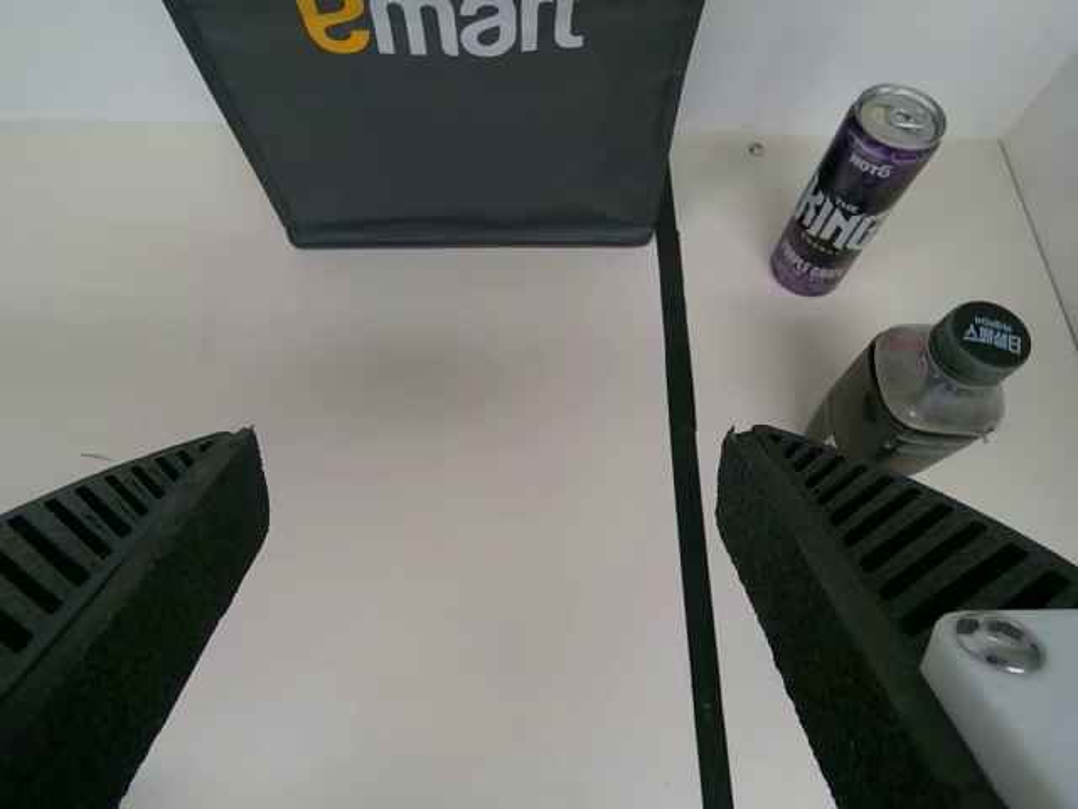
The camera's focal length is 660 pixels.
If a divider were set up midway between the black strip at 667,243 and the bottle at 918,396, which compartment would the black strip end up in, from the camera's view: left or right?
left
Should I tell a person facing the camera to turn to their left from the black strip to find the bottle at 918,396?
yes
To focus on the bottle at 918,396 instead of the black strip, should a photographer set the lens farther or nearer?
nearer
If pixels are streamed from the bottom row upward, does the black strip arrive before the bottle at 918,396?
no
Towing the black strip and the bottle at 918,396 away from the lens together, is the black strip the trailing one?
no
